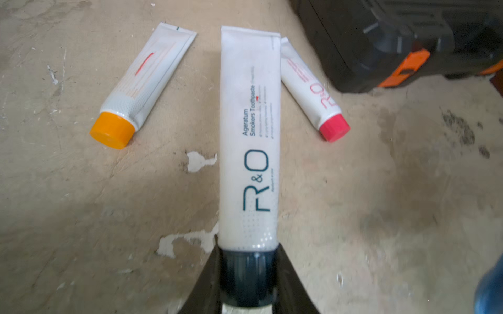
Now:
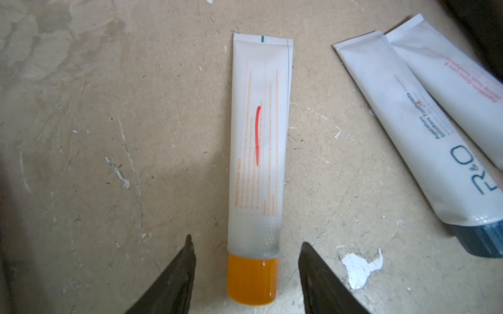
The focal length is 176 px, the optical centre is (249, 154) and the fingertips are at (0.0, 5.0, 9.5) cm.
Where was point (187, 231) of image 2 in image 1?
[86, 115]
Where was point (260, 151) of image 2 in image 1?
[140, 70]
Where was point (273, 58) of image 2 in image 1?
[177, 36]
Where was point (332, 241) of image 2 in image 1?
[184, 142]
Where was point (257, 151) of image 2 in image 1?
[139, 70]
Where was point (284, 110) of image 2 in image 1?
[170, 60]
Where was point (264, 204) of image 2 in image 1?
[129, 90]
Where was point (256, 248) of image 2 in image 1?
[115, 108]
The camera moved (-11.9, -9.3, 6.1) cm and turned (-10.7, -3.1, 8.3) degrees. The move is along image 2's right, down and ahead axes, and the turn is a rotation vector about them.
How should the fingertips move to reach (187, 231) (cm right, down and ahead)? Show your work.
Same point in image 1: (86, 115)
Lens distortion: small
Corrected for the turn = (86, 115) rotated by (10.7, 3.1, -8.3) degrees = (90, 106)
Parallax in y = 106 - 231 = -125 px
Pixels from centre = 106 - 154 = -48 px
Depth = (focal length * move down - pixels from centre * move ahead) / parallax = (176 * (-9.3) - (-48) * 6.1) / (-125) = (-1636.8 - (-292.8)) / (-125) = -1344 / (-125) = 10.8 cm
Right of the camera ~ -3.8 cm
Down from the camera ~ 4.4 cm
From the fingertips = (right, down, depth) - fingertips = (-3.8, 4.4, 10.8) - (0.0, 5.0, 9.5) = (-3.8, -0.6, 1.3) cm
Between the fingers? maybe
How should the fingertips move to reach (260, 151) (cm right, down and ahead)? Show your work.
Same point in image 1: (140, 70)
Lens distortion: small
Corrected for the turn = (140, 70) rotated by (10.7, 3.1, -8.3) degrees = (128, 47)
Parallax in x = 128 - 260 = -132 px
Pixels from centre = 128 - 249 = -121 px
Depth = (focal length * move right - pixels from centre * move ahead) / parallax = (176 * (-11.9) - (-121) * 6.1) / (-132) = (-2094.4 - (-738.1)) / (-132) = -1356.3 / (-132) = 10.3 cm
Right of the camera = (x - centre x) * depth / focal length = (260 - 249) * 10.3 / 176 = 0.6 cm
Down from the camera = (y - centre y) * depth / focal length = (151 - 154) * 10.3 / 176 = -0.2 cm
From the fingertips = (right, down, depth) - fingertips = (0.6, -0.2, 10.3) - (0.0, 5.0, 9.5) = (0.6, -5.2, 0.8) cm
Between the fingers? no
